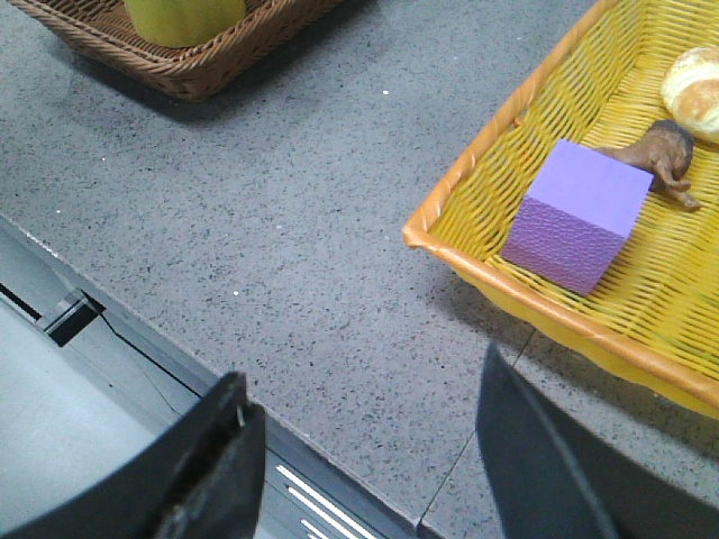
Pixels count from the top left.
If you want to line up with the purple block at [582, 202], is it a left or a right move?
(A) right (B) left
A
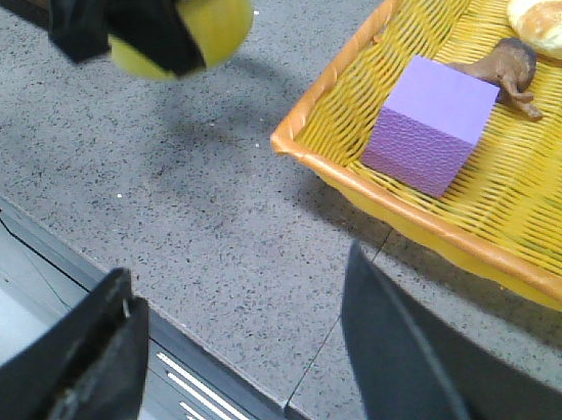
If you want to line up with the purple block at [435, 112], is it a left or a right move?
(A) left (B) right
B
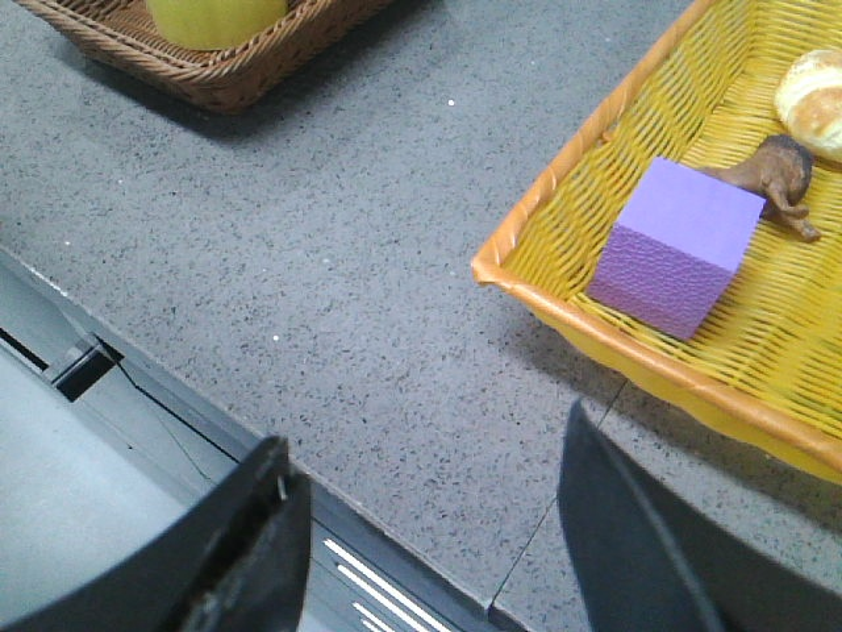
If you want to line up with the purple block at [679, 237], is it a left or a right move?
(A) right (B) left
A
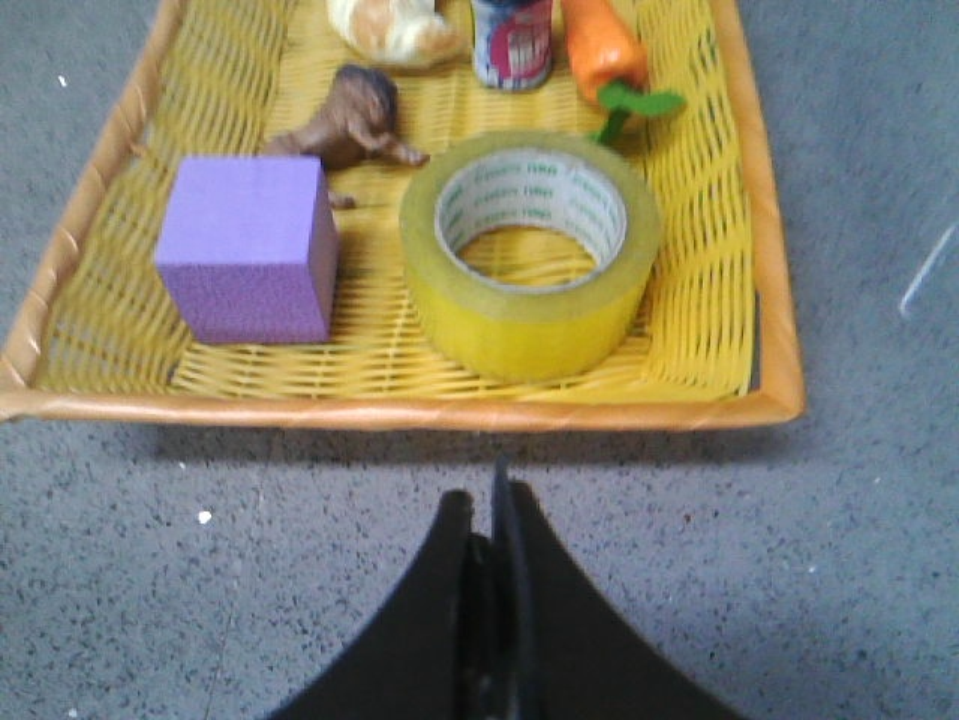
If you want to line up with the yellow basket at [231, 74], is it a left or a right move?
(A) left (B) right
A
